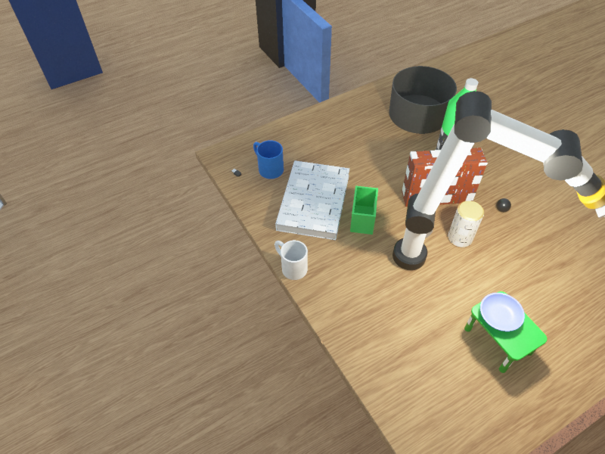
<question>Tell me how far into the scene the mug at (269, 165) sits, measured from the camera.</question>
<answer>5 feet</answer>
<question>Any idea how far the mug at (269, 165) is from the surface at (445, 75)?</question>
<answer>2 feet</answer>
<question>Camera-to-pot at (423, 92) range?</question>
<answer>6 feet</answer>
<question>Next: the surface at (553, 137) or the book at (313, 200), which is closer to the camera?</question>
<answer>the surface at (553, 137)</answer>
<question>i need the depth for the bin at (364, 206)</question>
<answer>5 feet</answer>
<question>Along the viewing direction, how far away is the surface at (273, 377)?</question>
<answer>7 feet</answer>
